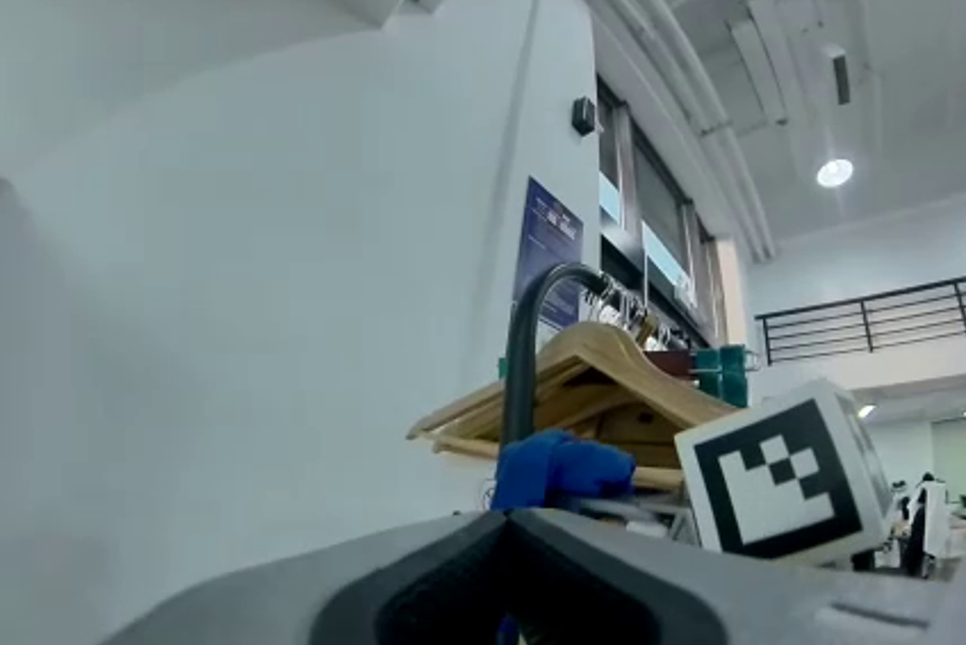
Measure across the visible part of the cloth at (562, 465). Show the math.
Actual size ≈ 7.7 cm
Edge pixels: (498, 475), (631, 456)
Size in pixels = sqrt((631 - 498)^2 + (475 - 456)^2) = 134 px
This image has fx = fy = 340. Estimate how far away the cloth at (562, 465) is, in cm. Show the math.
Distance from the camera = focal length * actual size / size in pixels = 340 * 7.7 / 134 = 19.5 cm
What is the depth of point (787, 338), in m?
4.507
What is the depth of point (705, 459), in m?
0.123
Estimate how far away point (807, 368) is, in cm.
416.1
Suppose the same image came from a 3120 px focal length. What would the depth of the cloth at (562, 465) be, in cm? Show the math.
Distance from the camera = focal length * actual size / size in pixels = 3120 * 7.7 / 134 = 179.3 cm
